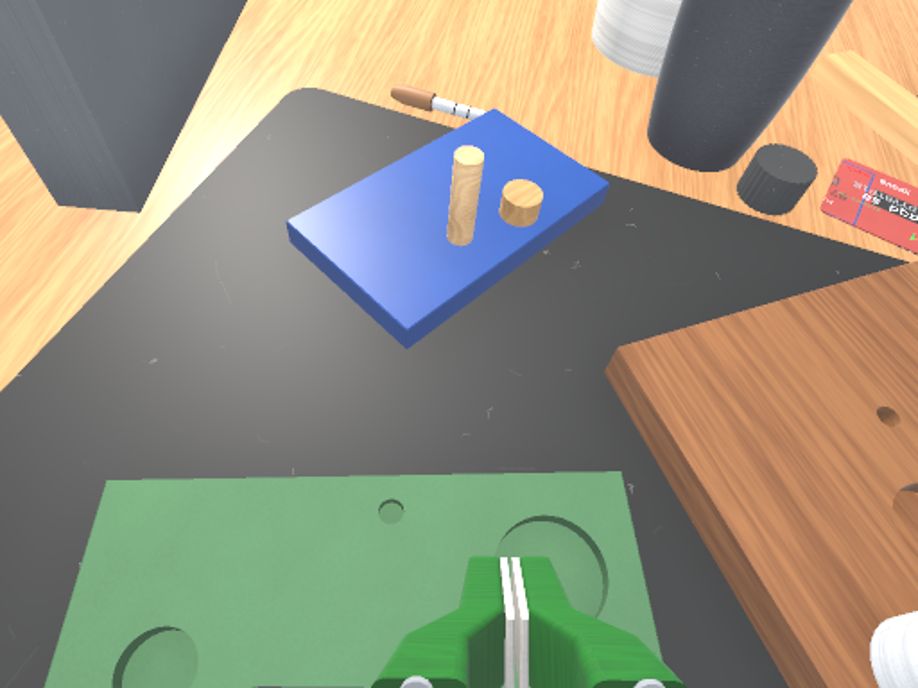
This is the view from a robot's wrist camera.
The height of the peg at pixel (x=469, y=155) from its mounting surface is 4.1 centimetres.
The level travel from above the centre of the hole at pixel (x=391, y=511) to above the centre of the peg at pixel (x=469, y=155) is 11.8 centimetres.
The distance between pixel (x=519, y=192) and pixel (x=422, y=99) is 9.9 centimetres.
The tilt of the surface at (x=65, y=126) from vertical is 0°.
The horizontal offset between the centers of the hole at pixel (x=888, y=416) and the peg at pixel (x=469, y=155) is 17.0 centimetres.
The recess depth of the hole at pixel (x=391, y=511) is 0.3 centimetres.
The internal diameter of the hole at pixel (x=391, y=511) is 0.8 centimetres.
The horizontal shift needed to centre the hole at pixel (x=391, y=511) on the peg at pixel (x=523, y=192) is 14.0 centimetres.
